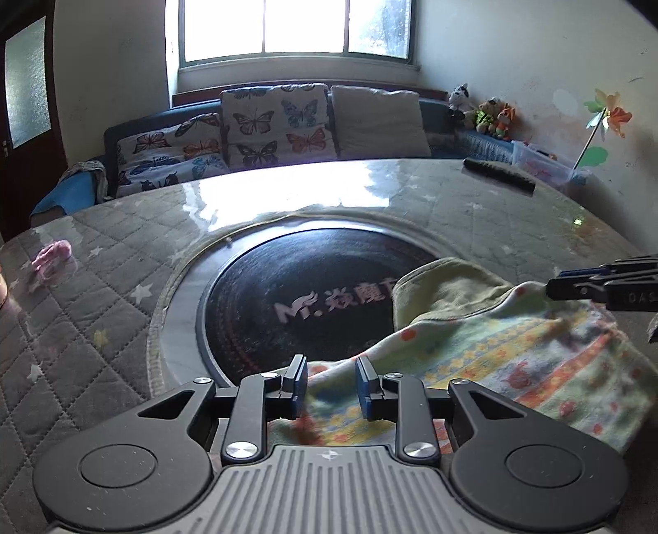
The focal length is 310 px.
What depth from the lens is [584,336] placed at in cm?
19.0

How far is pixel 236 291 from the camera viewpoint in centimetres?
25.3

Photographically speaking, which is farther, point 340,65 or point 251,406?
point 340,65

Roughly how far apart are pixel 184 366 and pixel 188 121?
1650 mm

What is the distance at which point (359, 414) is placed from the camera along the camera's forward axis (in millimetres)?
156

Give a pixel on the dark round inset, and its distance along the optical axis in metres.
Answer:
[296,288], 0.260 metres

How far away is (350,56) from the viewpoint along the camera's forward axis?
2.102m

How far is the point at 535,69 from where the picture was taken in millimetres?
1203

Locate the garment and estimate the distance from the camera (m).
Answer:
(514, 362), 0.165 m

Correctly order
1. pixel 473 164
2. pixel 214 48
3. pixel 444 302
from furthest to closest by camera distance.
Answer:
pixel 214 48
pixel 473 164
pixel 444 302

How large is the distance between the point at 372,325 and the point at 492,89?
90.08 inches

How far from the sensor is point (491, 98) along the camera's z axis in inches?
64.79

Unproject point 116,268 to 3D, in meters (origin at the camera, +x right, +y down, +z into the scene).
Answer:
(-0.233, -0.022, 0.270)

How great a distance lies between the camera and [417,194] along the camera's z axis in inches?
16.69

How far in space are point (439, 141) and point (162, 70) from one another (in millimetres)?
1876

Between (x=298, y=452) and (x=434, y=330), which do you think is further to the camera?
(x=434, y=330)

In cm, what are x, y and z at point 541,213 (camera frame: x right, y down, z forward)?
(35.9, -12.9, 42.1)

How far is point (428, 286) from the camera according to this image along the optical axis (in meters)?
0.239
